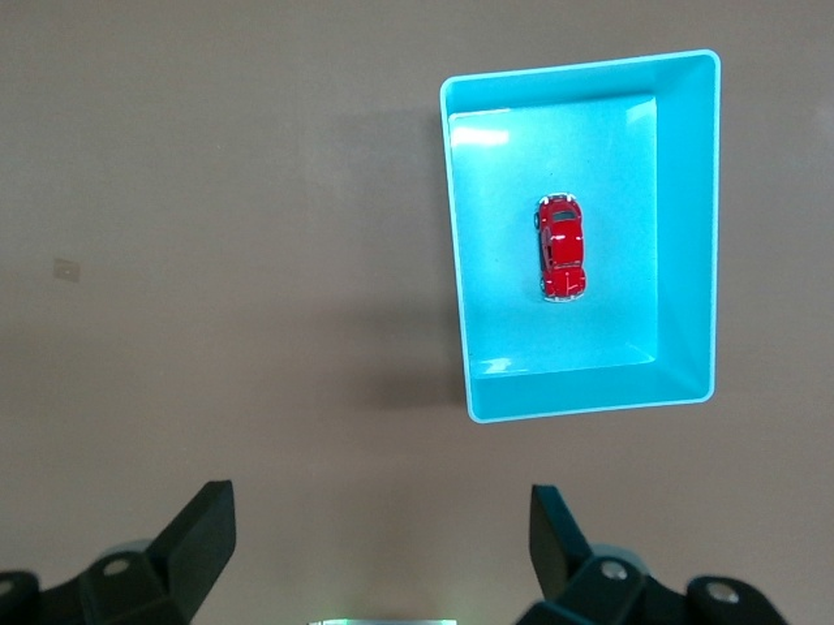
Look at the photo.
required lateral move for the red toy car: right
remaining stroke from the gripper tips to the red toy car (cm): 36.9
